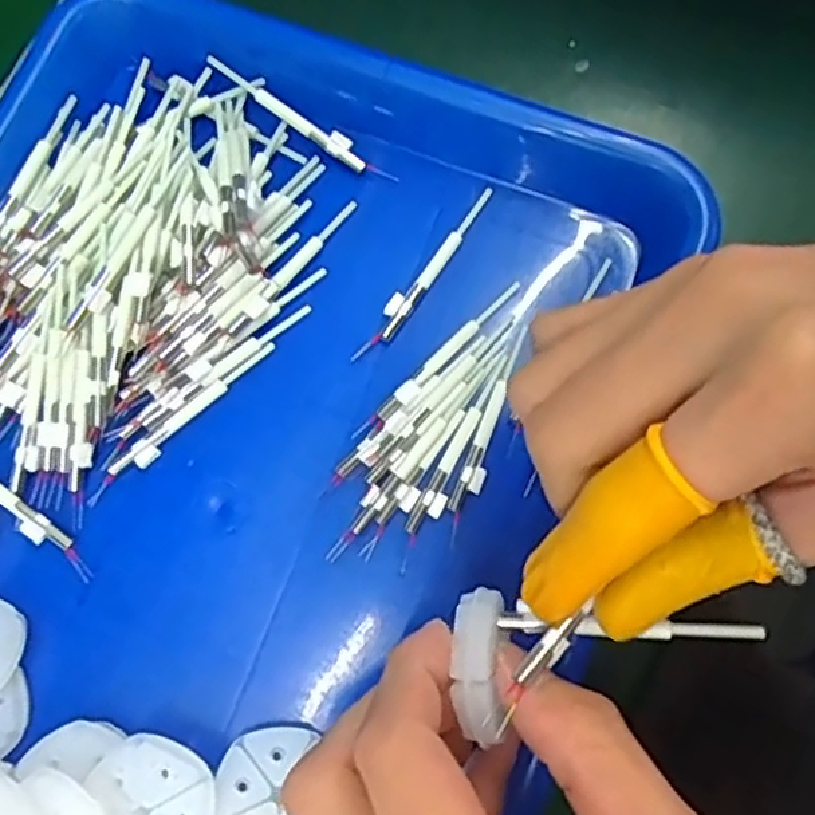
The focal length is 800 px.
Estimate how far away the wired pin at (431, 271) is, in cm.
28.6
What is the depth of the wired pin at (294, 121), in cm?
29.5
